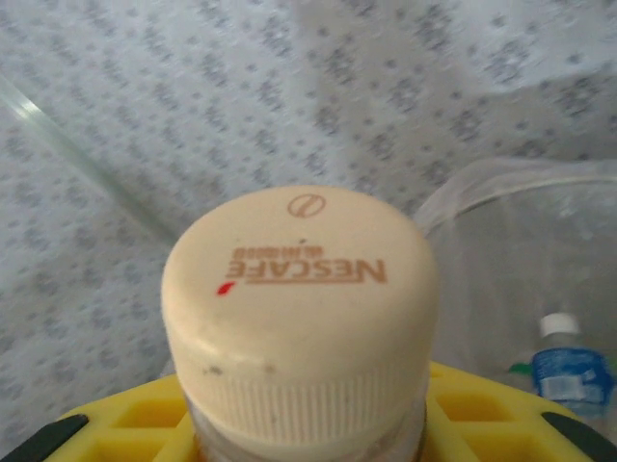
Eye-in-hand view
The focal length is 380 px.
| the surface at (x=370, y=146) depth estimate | 0.544 m |
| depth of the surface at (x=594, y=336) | 0.374 m |
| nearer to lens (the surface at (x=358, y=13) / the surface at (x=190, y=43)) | The surface at (x=358, y=13) |
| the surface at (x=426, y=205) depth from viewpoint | 0.327 m |
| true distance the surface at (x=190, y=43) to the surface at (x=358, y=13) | 0.236 m |
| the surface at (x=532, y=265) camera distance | 0.345 m |
